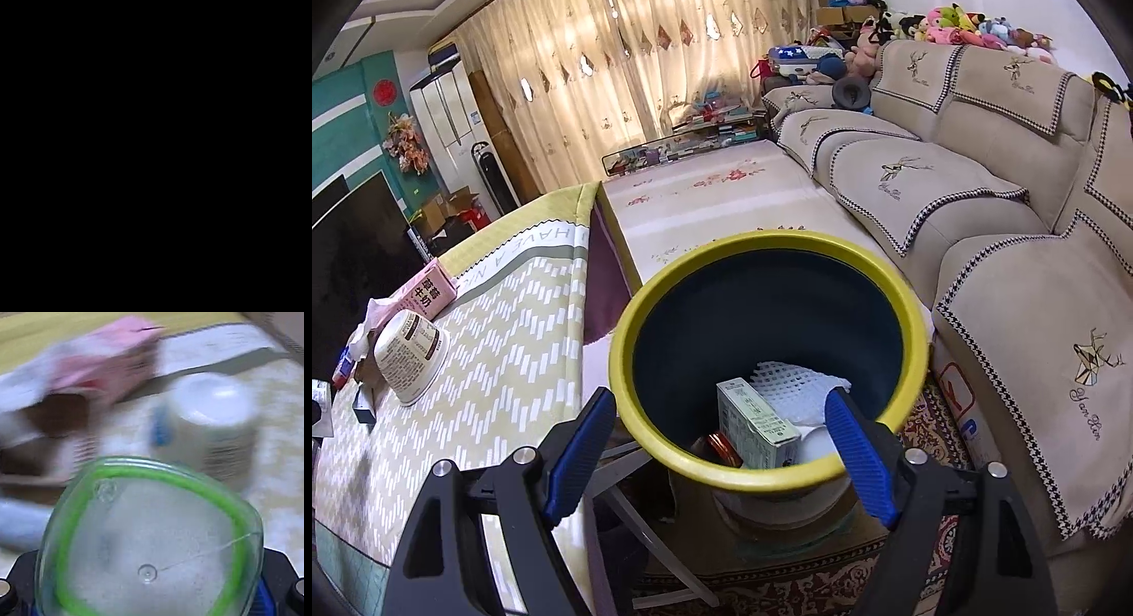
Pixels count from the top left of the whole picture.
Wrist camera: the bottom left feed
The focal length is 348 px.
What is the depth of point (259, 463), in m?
0.261
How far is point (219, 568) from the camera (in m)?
0.079
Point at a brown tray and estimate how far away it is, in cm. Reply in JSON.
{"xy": [38, 456], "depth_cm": 21.7}
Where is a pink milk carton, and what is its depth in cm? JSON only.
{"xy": [117, 360], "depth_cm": 26.6}
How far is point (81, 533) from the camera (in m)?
0.080
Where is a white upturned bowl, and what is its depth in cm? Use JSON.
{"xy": [210, 428], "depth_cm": 21.2}
